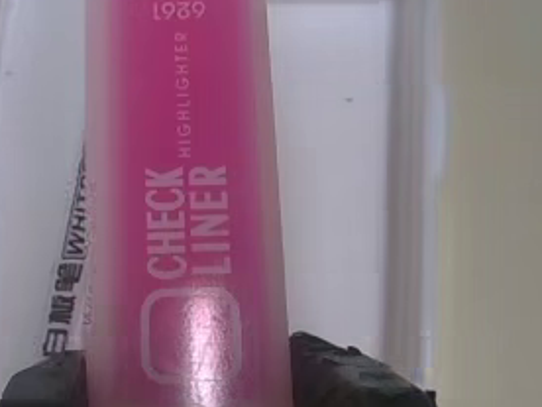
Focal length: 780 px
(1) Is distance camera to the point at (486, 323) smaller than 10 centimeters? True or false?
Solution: false
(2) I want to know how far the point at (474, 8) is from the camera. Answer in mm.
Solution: 179
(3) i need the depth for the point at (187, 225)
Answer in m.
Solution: 0.098
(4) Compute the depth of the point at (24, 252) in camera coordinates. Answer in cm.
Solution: 13.6
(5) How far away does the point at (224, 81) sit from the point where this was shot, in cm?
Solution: 10.5
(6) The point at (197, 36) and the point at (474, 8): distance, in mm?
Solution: 90
